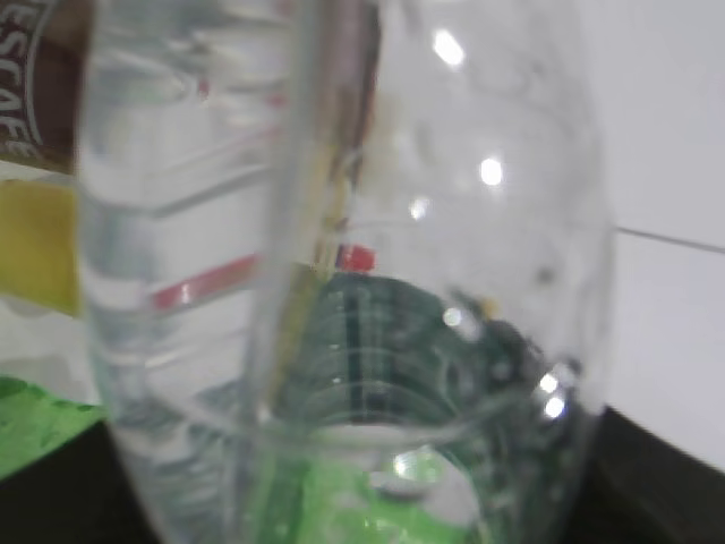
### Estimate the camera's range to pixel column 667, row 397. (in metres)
0.334 m

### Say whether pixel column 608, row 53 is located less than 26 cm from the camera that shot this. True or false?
false

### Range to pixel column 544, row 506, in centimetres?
8.7 cm

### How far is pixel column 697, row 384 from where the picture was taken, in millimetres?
330 mm

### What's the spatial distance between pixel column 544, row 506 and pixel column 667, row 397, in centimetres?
29.5 cm

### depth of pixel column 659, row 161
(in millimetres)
332 mm

